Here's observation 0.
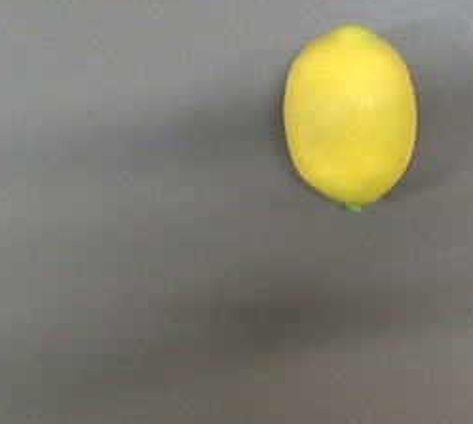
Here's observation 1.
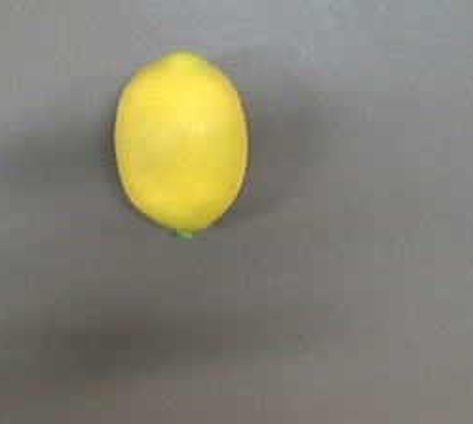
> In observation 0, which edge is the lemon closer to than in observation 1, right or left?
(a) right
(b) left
(a)
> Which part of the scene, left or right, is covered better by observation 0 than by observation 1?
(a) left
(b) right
(a)
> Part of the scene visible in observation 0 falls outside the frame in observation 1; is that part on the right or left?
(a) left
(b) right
(a)
